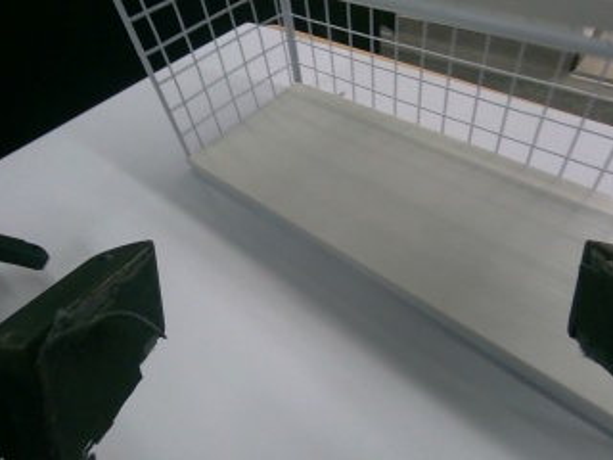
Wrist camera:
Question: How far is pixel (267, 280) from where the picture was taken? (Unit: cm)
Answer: 30.8 cm.

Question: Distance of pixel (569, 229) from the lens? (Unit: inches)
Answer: Maybe 10.9 in.

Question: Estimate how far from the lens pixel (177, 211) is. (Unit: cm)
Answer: Depth: 37.2 cm.

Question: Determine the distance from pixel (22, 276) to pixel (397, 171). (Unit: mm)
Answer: Around 319 mm, point to point.

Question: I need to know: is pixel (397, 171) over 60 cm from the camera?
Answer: No.

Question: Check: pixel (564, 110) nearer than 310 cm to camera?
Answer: Yes.

